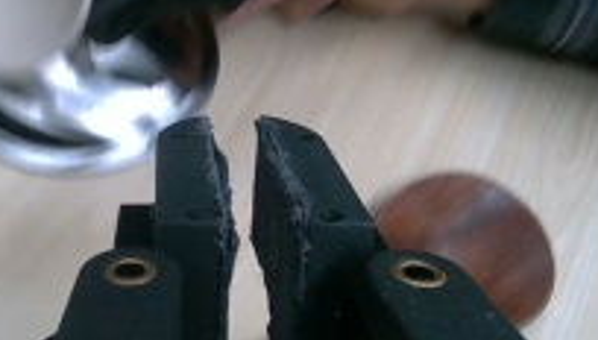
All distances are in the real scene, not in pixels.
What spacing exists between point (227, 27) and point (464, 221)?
15.7 cm

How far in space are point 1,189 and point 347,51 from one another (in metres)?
0.199

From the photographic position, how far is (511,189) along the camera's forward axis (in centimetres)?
34.1

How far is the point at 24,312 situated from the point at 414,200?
17.9 cm

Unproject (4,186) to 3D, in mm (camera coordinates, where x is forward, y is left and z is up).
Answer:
(271, 133, -8)

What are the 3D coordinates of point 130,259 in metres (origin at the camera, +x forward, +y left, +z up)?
(0.072, 0.020, -0.010)

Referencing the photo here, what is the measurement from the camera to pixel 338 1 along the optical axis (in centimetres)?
37.4

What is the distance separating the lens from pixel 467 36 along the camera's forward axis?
389mm

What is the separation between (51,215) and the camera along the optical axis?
271 millimetres

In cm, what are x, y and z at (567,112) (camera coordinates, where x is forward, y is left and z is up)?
(37.7, -14.3, 3.2)

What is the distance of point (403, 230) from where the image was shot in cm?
29.9

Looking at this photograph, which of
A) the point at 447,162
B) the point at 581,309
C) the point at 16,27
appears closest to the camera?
the point at 16,27

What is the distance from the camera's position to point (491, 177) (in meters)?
0.342

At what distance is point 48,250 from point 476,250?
190mm

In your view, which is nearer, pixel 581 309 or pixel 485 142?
pixel 581 309

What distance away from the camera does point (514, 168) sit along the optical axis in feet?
1.142

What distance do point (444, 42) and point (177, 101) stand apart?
0.533 ft

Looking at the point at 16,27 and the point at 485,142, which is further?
the point at 485,142

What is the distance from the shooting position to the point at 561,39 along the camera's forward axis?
0.370m

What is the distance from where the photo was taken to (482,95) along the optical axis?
0.368 meters

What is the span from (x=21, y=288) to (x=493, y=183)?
219mm

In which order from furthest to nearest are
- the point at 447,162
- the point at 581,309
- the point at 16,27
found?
the point at 447,162
the point at 581,309
the point at 16,27

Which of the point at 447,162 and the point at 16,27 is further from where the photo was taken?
the point at 447,162
